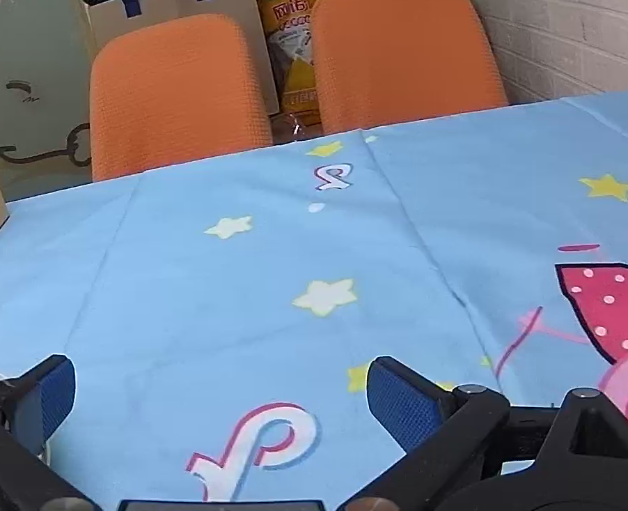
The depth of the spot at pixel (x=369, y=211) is 39.3 centimeters.
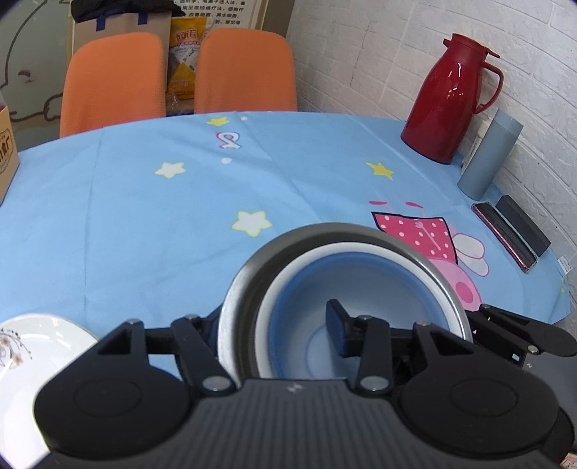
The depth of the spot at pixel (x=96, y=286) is 17.1 centimeters.
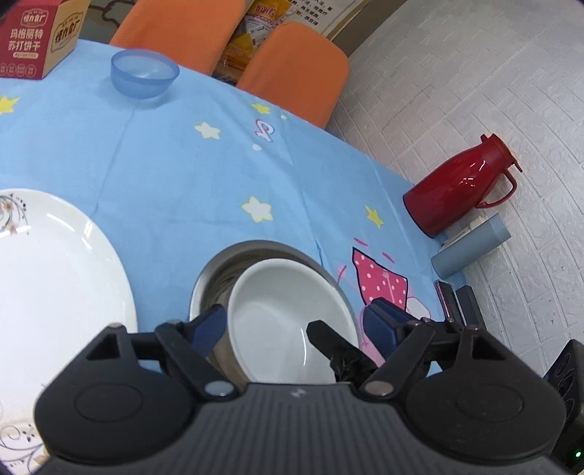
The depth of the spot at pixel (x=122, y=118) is 23.7 centimeters.
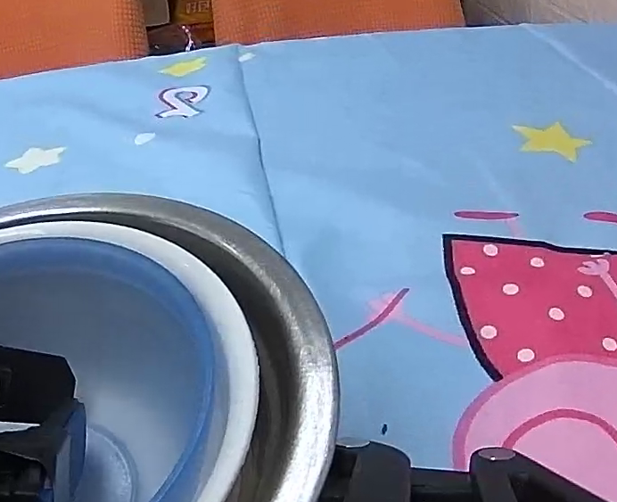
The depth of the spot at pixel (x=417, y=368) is 22.4 centimeters.
